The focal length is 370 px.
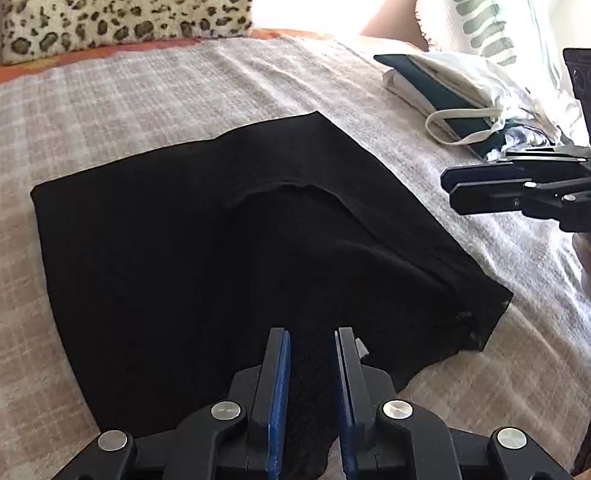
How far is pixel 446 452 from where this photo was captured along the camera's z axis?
0.060 m

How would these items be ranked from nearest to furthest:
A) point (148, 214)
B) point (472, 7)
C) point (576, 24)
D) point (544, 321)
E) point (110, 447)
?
1. point (110, 447)
2. point (148, 214)
3. point (544, 321)
4. point (472, 7)
5. point (576, 24)

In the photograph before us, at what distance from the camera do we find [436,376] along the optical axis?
0.620 feet

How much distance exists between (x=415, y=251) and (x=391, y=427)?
0.166m

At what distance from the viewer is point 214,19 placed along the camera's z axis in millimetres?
441

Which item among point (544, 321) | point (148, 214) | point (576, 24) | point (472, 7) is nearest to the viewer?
point (148, 214)

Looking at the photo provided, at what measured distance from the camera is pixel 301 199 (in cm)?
20.9

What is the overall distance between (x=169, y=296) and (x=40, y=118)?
8.73 inches

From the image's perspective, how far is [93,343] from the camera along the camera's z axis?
0.149 meters

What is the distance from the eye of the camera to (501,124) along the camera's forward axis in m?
0.377

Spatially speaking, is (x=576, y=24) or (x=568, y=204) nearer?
(x=568, y=204)

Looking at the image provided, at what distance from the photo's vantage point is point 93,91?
0.297 meters

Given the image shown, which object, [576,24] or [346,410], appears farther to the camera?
[576,24]

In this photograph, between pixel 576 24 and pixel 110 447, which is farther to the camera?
pixel 576 24

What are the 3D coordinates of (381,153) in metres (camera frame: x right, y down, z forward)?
(0.080, -0.080, 0.333)

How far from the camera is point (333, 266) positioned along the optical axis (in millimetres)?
186

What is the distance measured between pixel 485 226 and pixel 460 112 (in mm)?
162

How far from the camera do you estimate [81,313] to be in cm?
15.6

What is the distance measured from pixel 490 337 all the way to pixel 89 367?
235 millimetres

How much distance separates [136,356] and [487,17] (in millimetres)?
952

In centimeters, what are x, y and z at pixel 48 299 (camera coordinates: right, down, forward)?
(-13.1, 3.1, 16.3)

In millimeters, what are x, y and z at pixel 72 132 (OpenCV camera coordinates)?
(-180, -86, 251)

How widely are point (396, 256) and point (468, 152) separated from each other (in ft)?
0.859
